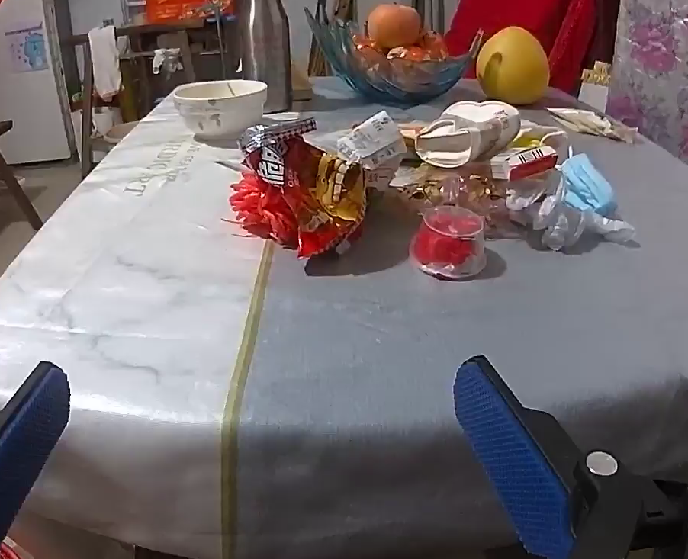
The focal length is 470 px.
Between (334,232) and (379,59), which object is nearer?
(334,232)

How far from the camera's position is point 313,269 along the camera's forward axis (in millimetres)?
313

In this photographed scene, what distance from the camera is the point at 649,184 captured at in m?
0.458

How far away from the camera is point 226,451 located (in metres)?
0.205

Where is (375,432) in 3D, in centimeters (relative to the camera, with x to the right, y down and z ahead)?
(1.6, 7.1, 21.1)

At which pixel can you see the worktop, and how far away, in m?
[339,353], 0.250 m

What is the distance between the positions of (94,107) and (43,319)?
2268 mm

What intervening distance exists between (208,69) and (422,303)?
7.223 ft

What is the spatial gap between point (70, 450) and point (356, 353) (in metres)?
0.158

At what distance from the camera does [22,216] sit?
70.00 inches

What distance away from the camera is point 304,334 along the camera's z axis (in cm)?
26.1

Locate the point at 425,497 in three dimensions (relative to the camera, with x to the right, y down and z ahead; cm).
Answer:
(4.3, 10.8, 21.3)

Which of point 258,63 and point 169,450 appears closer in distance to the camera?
point 169,450

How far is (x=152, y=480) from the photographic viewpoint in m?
0.203

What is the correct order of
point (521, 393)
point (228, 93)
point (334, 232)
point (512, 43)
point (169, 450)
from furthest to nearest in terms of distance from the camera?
point (512, 43) > point (228, 93) > point (334, 232) > point (521, 393) > point (169, 450)

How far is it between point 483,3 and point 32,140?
240.6 centimetres

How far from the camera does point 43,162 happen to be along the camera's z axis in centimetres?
227.4

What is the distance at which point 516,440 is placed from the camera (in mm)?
86
